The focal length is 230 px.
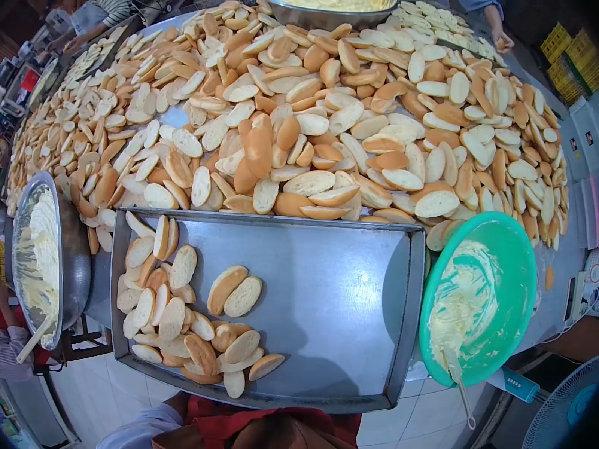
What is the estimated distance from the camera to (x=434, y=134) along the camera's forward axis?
390 millimetres

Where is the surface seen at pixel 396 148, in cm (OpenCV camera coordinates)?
(19.5, -14.8, 41.1)

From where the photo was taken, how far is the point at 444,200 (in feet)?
1.16

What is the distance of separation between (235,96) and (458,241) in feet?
1.61

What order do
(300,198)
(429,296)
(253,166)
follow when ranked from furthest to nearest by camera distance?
(300,198), (253,166), (429,296)

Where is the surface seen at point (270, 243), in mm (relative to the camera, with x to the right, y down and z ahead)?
(-51, 33, 410)

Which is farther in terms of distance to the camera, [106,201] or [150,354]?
[106,201]

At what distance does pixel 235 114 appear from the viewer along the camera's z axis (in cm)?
40.5

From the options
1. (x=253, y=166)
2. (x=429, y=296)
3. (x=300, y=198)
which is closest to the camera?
(x=429, y=296)

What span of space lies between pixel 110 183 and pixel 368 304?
2.032 ft

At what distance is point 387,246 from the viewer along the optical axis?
0.41 metres

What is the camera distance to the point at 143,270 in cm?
36.6

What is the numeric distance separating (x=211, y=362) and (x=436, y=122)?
652mm

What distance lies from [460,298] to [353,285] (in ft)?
0.78

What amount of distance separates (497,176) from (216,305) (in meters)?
0.62

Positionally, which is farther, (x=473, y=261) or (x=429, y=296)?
(x=473, y=261)

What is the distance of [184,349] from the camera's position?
1.152 ft

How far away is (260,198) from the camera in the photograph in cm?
37.2

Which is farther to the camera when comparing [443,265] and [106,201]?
[106,201]

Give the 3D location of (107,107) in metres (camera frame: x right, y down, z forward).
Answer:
(-0.526, -0.323, 0.407)

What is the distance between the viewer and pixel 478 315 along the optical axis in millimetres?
373

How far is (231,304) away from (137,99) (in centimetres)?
58.3

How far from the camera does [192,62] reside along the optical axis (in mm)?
430
